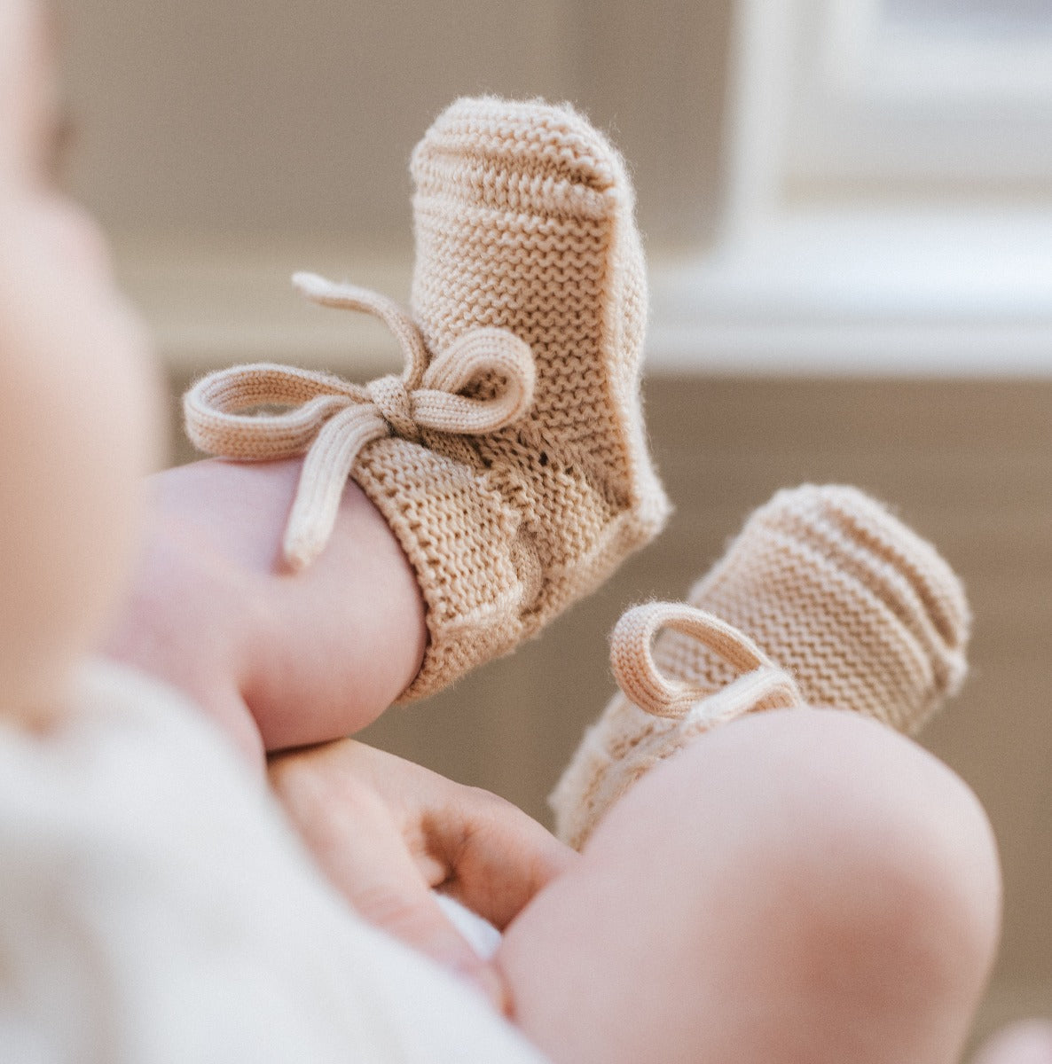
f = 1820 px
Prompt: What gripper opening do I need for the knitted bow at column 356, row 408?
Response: Approximately 65mm

